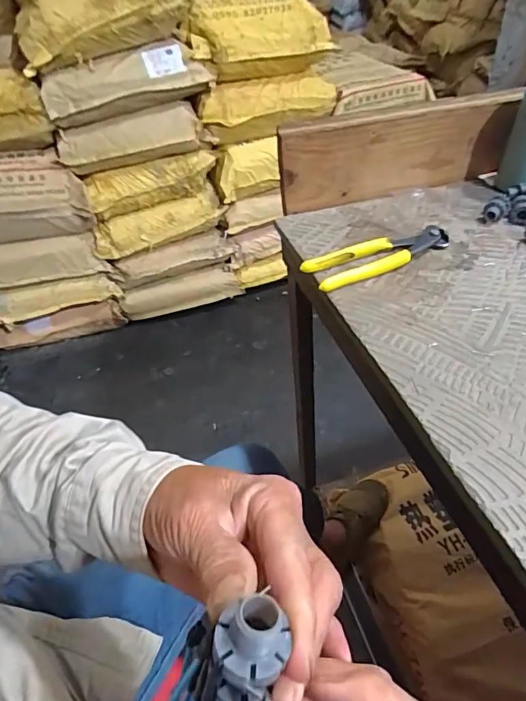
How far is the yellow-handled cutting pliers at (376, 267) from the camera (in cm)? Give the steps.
Edges: (305, 273), (442, 228)
Physical size across the line of sight ≈ 14.9 cm
Apparent size = √((442 − 305)² + (273 − 228)²) = 144 px
Focal length ≈ 450 px
Distance = focal length × physical size / apparent size = 450 × 14.9 / 144 = 46.6 cm
